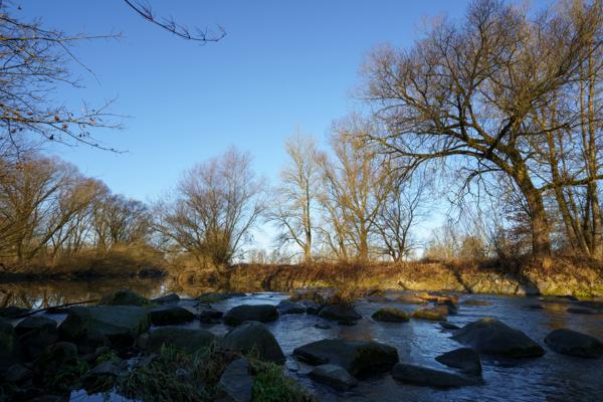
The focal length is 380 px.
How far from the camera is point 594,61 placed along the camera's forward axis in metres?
12.6

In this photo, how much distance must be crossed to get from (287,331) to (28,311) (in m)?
6.83

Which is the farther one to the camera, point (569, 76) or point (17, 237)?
point (569, 76)

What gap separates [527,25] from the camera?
1289 centimetres

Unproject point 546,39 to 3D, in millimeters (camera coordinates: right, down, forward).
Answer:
(8144, -5368, 12523)

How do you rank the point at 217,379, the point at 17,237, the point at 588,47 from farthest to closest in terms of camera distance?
1. the point at 588,47
2. the point at 17,237
3. the point at 217,379

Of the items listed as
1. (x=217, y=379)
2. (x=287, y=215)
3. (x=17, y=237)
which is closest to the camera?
(x=217, y=379)

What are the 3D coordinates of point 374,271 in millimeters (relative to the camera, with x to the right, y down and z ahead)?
(3673, 3571, 18969)

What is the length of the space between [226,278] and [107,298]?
1828cm

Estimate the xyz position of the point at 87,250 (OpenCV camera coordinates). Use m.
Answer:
(-17.98, 4.19, 31.69)

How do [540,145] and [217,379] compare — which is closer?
[217,379]

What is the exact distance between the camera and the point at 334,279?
810 inches

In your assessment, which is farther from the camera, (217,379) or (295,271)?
(295,271)

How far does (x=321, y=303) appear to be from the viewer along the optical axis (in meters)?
9.62

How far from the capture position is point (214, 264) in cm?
2870

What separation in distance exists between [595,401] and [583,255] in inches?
498

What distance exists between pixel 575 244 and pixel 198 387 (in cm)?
1583

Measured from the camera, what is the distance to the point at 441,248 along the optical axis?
41.8 m

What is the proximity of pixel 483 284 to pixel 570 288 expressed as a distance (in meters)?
2.82

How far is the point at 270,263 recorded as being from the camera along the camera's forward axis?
28016 mm

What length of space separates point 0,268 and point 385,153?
23.6 m

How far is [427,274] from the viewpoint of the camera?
16953 mm

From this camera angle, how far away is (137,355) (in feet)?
16.2
